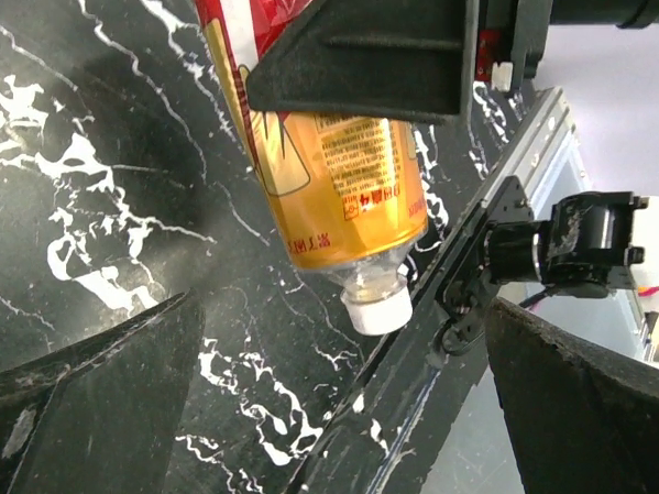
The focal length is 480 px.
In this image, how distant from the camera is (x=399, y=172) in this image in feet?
0.591

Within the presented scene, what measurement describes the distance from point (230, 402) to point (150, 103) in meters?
0.184

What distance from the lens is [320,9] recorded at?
154 mm

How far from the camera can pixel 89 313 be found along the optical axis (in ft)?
0.814

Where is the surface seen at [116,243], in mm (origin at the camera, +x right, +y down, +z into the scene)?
(-114, -2, 258)

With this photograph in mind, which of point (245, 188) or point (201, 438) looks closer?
point (201, 438)

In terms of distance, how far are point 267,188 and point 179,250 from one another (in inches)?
4.52

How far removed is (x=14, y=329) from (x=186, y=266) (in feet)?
0.293

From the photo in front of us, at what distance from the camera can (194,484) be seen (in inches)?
11.02

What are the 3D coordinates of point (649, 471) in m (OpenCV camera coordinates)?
(0.046, 0.032, 0.066)

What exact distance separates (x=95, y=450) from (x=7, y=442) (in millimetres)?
25

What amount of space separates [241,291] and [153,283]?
57 mm

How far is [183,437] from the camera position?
0.910 ft

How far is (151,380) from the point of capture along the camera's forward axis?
0.114 meters

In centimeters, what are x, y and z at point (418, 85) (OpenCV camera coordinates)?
(2.9, -5.3, 15.4)

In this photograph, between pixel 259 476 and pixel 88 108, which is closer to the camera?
pixel 88 108

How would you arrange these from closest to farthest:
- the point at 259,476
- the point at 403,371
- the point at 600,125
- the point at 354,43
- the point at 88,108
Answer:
the point at 354,43 < the point at 88,108 < the point at 259,476 < the point at 403,371 < the point at 600,125

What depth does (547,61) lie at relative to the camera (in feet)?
1.986

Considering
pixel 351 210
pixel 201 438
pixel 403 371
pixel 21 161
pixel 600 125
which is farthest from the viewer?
pixel 600 125

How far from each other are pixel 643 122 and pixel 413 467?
0.532 m

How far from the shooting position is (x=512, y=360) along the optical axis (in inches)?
4.86

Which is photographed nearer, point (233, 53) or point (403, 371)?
point (233, 53)

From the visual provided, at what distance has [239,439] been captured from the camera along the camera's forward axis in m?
0.301
